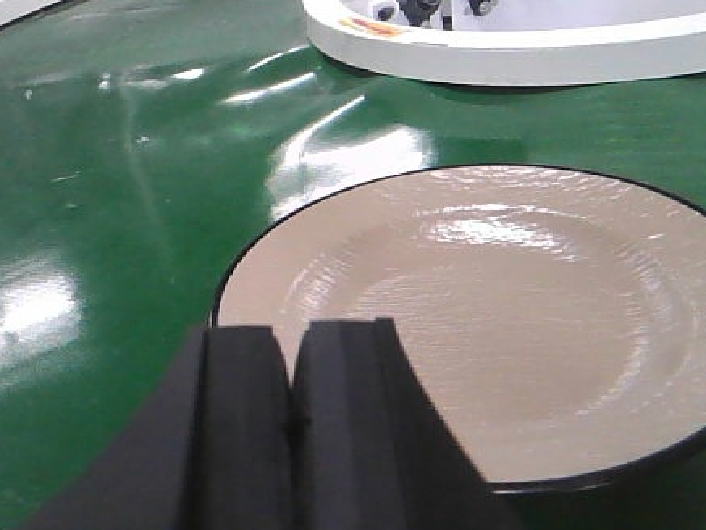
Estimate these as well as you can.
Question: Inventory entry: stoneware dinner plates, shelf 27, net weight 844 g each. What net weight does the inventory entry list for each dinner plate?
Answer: The entry lists a net weight of 844 g each.

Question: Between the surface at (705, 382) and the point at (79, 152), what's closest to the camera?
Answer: The surface at (705, 382)

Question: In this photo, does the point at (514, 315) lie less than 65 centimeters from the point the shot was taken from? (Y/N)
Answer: Y

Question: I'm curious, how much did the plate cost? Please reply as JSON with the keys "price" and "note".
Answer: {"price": null, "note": "The photo doesn't show what the plate cost, so I can't tell."}

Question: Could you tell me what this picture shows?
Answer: A beige plate with a dark rim sits on a shiny green surface, with dark gripper fingers in the foreground and part of a curved white object at the top.

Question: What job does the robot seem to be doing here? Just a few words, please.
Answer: Possibly reaching for a plate

